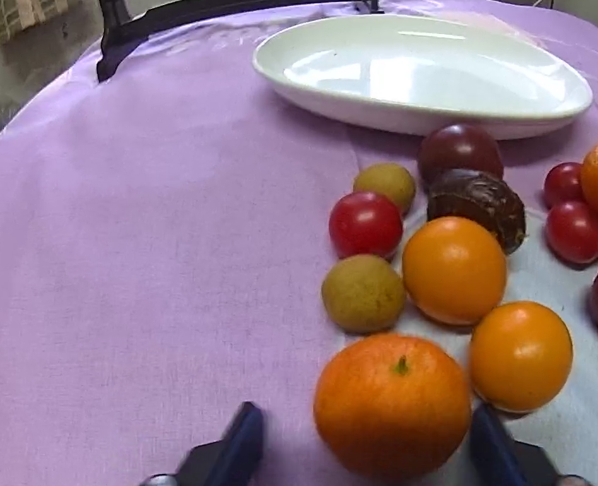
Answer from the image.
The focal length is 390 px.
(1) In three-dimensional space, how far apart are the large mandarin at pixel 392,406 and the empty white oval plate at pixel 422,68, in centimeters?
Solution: 29.7 centimeters.
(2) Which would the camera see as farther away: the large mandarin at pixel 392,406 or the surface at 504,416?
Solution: The surface at 504,416.
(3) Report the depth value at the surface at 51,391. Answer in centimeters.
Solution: 13.3 centimeters.
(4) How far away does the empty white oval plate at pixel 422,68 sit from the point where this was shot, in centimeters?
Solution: 29.7 centimeters.
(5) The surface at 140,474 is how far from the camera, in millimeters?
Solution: 107 millimeters.
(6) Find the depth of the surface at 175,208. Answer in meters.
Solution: 0.199 meters.
